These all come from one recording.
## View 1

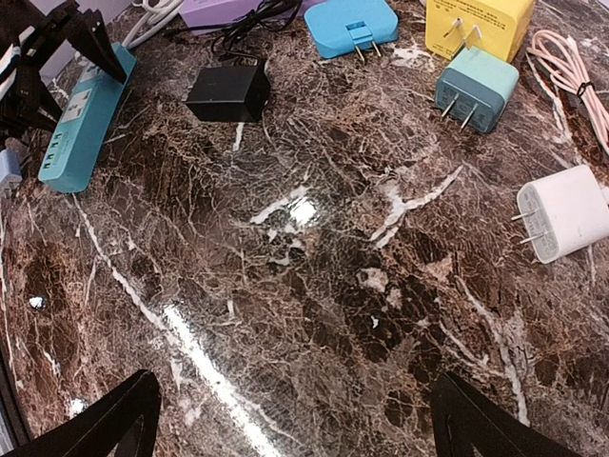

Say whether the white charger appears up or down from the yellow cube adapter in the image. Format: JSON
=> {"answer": "down"}
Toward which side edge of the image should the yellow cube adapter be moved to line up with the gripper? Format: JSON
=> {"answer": "left"}
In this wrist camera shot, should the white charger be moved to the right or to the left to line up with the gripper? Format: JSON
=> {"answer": "left"}
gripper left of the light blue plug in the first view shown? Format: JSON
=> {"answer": true}
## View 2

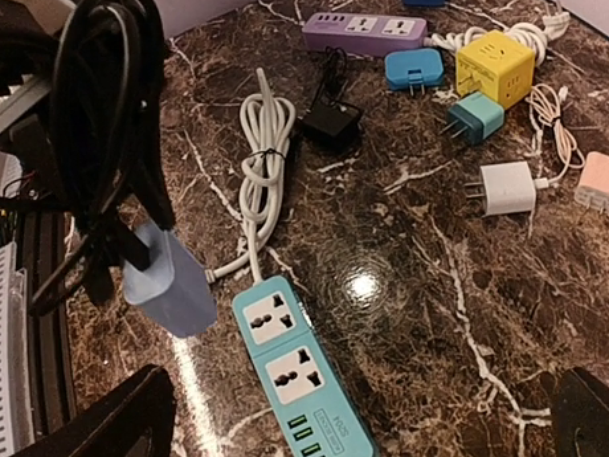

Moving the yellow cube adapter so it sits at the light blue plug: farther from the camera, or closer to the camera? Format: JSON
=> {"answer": "closer"}
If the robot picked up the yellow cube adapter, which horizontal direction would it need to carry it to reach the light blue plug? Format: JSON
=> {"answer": "left"}
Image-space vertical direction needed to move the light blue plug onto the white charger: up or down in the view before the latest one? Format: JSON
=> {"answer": "down"}
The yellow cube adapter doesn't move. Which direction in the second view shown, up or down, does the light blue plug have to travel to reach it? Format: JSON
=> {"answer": "up"}
